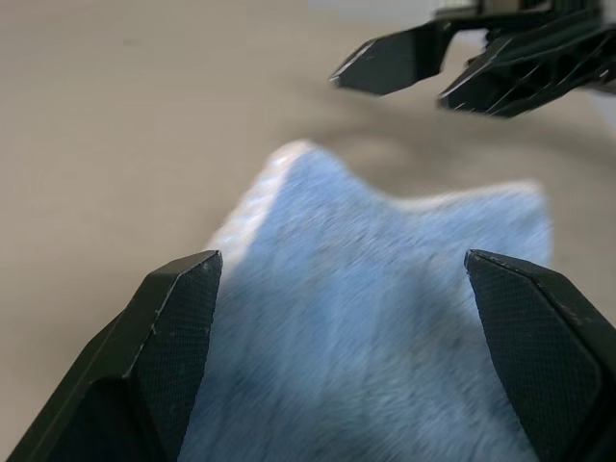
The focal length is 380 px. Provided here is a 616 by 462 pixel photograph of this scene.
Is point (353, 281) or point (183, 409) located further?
point (353, 281)

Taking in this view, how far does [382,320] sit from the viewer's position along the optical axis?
106 millimetres

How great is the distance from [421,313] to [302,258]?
0.04 metres

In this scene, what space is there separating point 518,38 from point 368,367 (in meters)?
0.12

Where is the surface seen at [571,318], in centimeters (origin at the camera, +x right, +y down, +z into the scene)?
(4.6, 1.5, 6.5)

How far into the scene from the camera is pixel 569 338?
0.06m

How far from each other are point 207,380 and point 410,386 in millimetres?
49

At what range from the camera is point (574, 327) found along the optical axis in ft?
0.21

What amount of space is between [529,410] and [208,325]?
7.0 centimetres

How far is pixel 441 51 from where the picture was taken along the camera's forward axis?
0.20 meters

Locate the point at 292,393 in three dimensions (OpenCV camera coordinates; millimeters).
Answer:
(-4, 38, 90)

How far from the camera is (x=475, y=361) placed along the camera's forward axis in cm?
9.7

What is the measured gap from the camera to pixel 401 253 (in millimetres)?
123

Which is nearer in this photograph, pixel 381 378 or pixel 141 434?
pixel 141 434

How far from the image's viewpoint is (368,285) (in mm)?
114

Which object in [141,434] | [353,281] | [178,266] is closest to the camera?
[141,434]

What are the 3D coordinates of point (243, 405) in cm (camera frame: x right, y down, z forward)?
(-1.5, 4.0, 8.7)

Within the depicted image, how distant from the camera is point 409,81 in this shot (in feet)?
0.65

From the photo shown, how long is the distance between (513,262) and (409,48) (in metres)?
0.15

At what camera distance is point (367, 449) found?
0.08m

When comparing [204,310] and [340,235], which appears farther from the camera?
[340,235]

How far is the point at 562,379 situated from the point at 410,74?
0.557 ft

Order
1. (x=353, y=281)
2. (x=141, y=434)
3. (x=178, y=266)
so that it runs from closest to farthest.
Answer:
(x=141, y=434)
(x=178, y=266)
(x=353, y=281)
